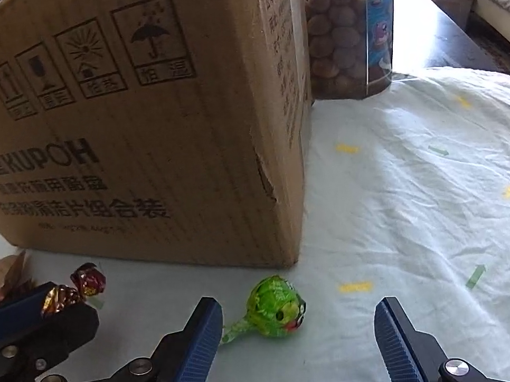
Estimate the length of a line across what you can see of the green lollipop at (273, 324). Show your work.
Real size: about 2.1 cm
Endpoints: (246, 307), (289, 335)
Apparent size = sqrt((289 - 246)^2 + (335 - 307)^2) = 51 px
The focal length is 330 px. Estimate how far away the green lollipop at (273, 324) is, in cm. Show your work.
Distance from the camera = focal length * real size / apparent size = 330 * 2.1 / 51 = 13.6 cm
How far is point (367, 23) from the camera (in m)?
0.199
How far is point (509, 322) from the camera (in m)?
0.126
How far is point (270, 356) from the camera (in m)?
0.133
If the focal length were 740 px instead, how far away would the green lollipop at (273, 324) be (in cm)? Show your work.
Distance from the camera = focal length * real size / apparent size = 740 * 2.1 / 51 = 30.5 cm
